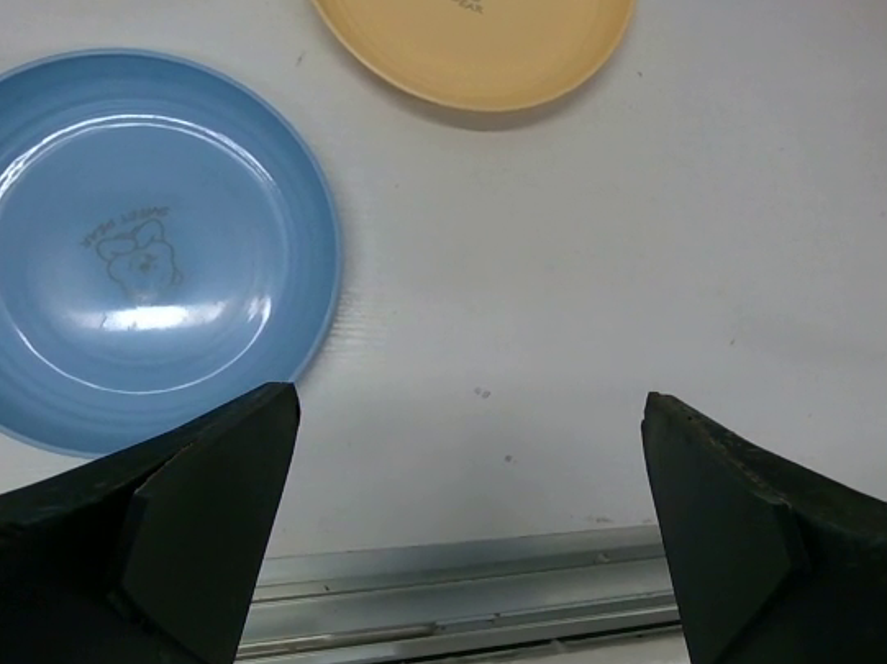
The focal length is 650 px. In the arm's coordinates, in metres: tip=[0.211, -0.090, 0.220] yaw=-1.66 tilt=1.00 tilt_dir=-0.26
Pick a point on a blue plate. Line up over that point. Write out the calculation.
Blue plate: pixel (154, 271)
Where the gripper would land: (385, 397)
Error right in the picture ≈ -0.117 m
Error up in the picture ≈ 0.064 m
Picture right, in the arm's axes = (cos(yaw), sin(yaw)) = (cos(-1.66), sin(-1.66)) = (-0.089, -0.996)
Picture up, in the arm's axes = (-sin(yaw), cos(yaw)) = (0.996, -0.089)
Move = error right × picture right + error up × picture up = -0.117 × (-0.089, -0.996) + 0.064 × (0.996, -0.089) = (0.074, 0.111) m
Target = tip + move = (0.211, -0.090) + (0.074, 0.111) = (0.285, 0.021) m
Distance to move = √(0.074² + 0.111²) = 0.133 m
Lined up already (within 0.02 m)? 0.133 ≥ 0.02, so no
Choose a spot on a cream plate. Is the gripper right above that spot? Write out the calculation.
Cream plate: pixel (476, 20)
Where the gripper would land: (385, 397)
Error right in the picture ≈ 0.048 m
Error up in the picture ≈ 0.220 m
Picture right, in the arm's axes = (cos(yaw), sin(yaw)) = (cos(-1.66), sin(-1.66)) = (-0.089, -0.996)
Picture up, in the arm's axes = (-sin(yaw), cos(yaw)) = (0.996, -0.089)
Move = error right × picture right + error up × picture up = 0.048 × (-0.089, -0.996) + 0.220 × (0.996, -0.089) = (0.215, -0.067) m
Target = tip + move = (0.211, -0.090) + (0.215, -0.067) = (0.426, -0.157) m
Distance to move = √(0.215² + (-0.067)²) = 0.225 m
Lined up (within 0.02 m)? 0.225 ≥ 0.02, so no
